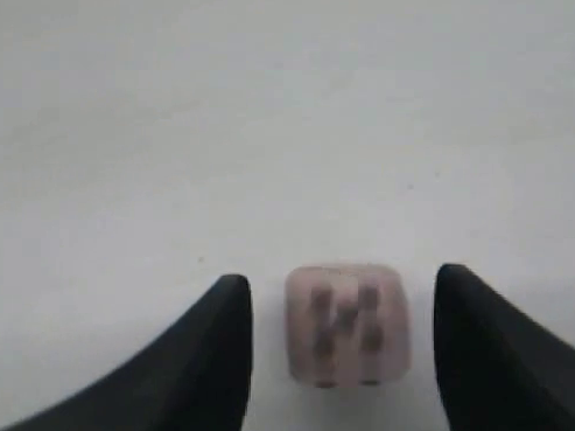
(1) How far back is pixel <111, 9> relative to pixel <430, 322>, as seen by the camera? Tell me briefly.
Solution: 2.6 centimeters farther.
(2) Estimate the camera's range to pixel <393, 139>. Tell me briefly.
Solution: Close to 18.5 centimeters.
(3) 12 centimeters — is pixel <89, 148> closer than that to the camera?
Solution: No.
